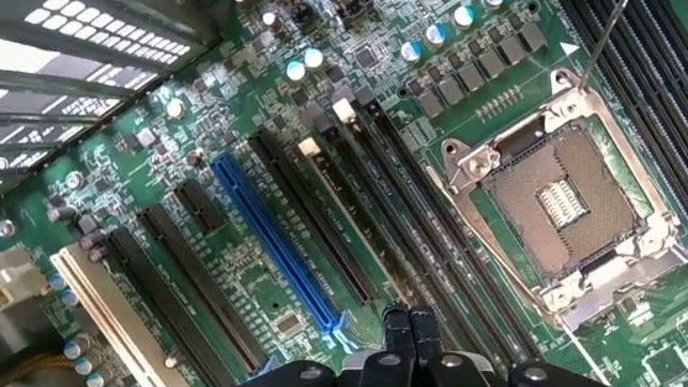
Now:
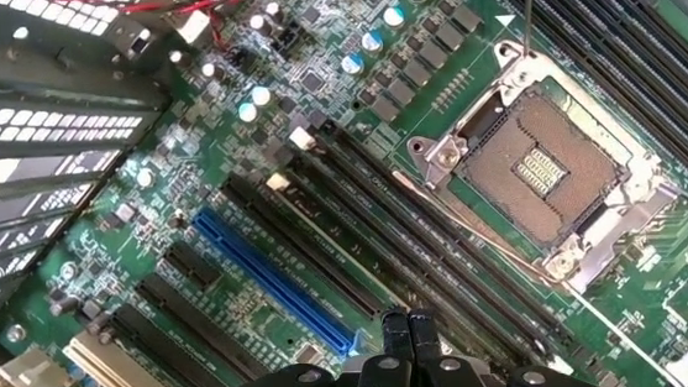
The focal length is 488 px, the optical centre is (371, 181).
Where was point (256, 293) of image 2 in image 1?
[254, 250]
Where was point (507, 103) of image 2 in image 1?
[548, 129]
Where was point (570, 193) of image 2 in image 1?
[584, 232]
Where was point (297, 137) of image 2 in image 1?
[339, 108]
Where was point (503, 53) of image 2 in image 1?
[558, 80]
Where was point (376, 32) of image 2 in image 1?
[441, 27]
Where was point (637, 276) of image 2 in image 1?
[626, 328]
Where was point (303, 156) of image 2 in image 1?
[339, 128]
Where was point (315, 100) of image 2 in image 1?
[364, 77]
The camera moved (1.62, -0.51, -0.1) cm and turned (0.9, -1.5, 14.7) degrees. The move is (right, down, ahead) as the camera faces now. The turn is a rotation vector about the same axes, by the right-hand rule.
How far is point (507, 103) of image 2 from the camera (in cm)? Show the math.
Same point in image 1: (548, 129)
Lens distortion: small
Corrected for the turn = (548, 129) rotated by (-0.9, 1.5, -14.7) degrees = (544, 91)
Parallax in x = 544 - 507 = 37 px
Pixels from centre = 544 - 371 = 173 px
Depth = (focal length · move right - pixels from centre · move ahead) / parallax = (488 · 1.62 - 173 · (-0.1)) / 37 = (790.56 - (-17.3)) / 37 = 807.86 / 37 = 21.8 cm
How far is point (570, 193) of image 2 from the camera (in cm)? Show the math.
Same point in image 1: (584, 232)
Lens distortion: small
Corrected for the turn = (584, 232) rotated by (-0.9, 1.5, -14.7) degrees = (607, 182)
Parallax in x = 607 - 570 = 37 px
Pixels from centre = 607 - 371 = 236 px
Depth = (focal length · move right - pixels from centre · move ahead) / parallax = (488 · 1.62 - 236 · (-0.1)) / 37 = (790.56 - (-23.6)) / 37 = 814.16 / 37 = 22.0 cm
